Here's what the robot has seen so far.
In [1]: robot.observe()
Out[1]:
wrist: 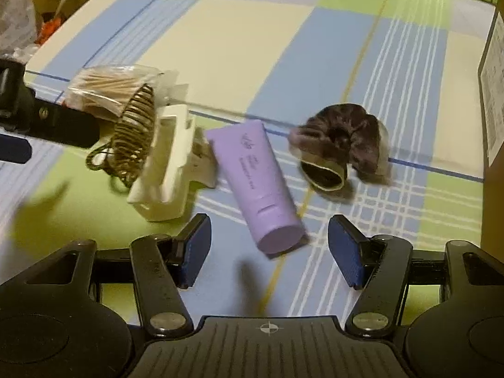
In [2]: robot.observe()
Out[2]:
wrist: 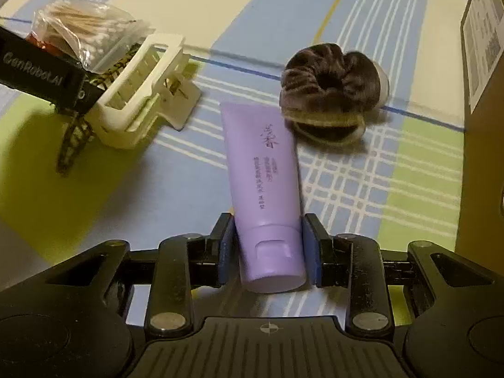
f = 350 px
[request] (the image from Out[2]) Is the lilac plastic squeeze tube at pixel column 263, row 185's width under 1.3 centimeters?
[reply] no
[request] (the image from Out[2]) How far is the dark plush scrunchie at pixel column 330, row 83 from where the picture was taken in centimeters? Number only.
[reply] 18.4
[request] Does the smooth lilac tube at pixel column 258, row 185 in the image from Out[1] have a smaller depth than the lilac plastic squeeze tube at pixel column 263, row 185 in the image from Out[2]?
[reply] no
